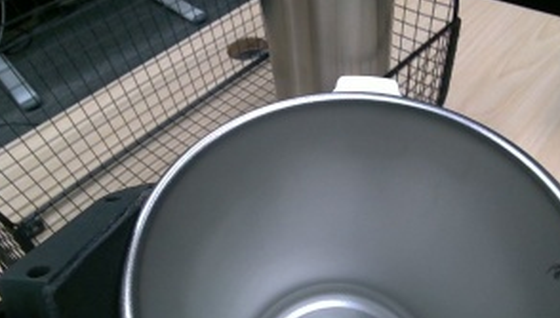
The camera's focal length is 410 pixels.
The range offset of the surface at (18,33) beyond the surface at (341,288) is 1773 mm.
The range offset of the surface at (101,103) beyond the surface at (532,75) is 64 mm.
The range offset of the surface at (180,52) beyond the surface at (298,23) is 261 mm.
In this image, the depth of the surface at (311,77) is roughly 276 mm.
